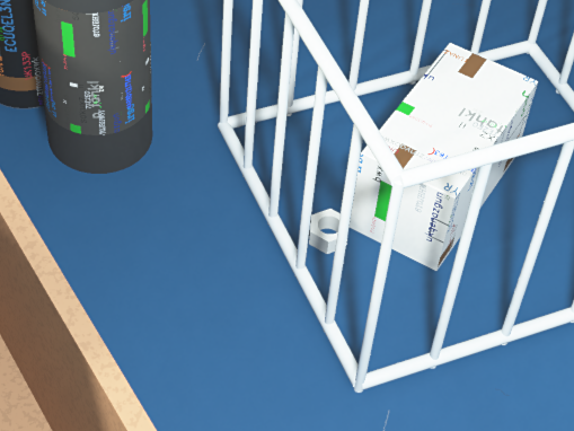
Prompt: What's the distance from my viewpoint to the spot at [535, 139]?
Response: Approximately 68.3cm.

Prompt: How far into the scene is the spot at [67, 56], counting from the camera?
Response: Approximately 83.2cm.

Prompt: What's the range from the camera to the nut @ [319, 236]?
Response: Approximately 87.4cm.

Prompt: What's the distance to the box @ [435, 130] from the camera position?
Response: Approximately 85.7cm.

Prompt: quick q: the can @ [5, 17] under 130cm from the cam? (yes/no)
Response: Yes.

Prompt: More than 200cm between the camera and the spot at [249, 304]? (yes/no)
Response: No.

Prompt: Would the spot at [25, 179] be more than 40cm from the camera in this shot? (yes/no)
Response: Yes.

